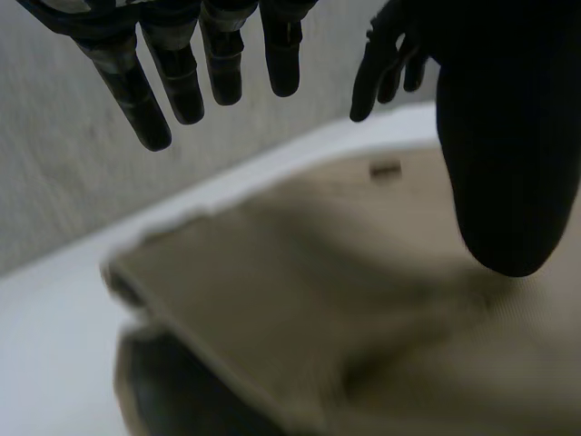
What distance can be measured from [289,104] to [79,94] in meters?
0.42

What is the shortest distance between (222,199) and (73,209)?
9.66 inches

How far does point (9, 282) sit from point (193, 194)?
0.942 feet

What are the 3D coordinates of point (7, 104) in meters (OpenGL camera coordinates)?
(-0.395, 0.163, -0.492)

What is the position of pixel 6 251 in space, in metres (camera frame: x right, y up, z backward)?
(-0.411, -0.044, -0.510)

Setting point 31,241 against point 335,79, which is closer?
point 31,241

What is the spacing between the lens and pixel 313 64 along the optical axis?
0.84m

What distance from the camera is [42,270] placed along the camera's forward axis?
480 mm

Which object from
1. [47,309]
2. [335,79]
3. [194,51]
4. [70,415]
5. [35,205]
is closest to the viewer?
[70,415]

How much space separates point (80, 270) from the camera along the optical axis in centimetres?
42.6

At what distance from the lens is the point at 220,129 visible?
0.70m

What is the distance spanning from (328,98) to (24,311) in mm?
749

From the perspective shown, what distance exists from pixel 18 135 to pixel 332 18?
70.8cm

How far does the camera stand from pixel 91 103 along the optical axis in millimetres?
556

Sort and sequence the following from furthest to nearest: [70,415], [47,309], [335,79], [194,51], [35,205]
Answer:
[335,79] → [194,51] → [35,205] → [47,309] → [70,415]

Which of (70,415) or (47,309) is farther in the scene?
(47,309)

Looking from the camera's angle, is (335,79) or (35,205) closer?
(35,205)

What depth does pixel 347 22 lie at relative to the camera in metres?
0.89

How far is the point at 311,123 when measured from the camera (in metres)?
0.86

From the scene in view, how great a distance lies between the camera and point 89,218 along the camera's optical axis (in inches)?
22.61

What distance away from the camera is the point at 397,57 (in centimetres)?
21.1

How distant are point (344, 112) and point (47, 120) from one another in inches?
25.75

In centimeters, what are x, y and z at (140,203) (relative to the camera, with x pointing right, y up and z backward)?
(-26.5, 3.2, -62.3)
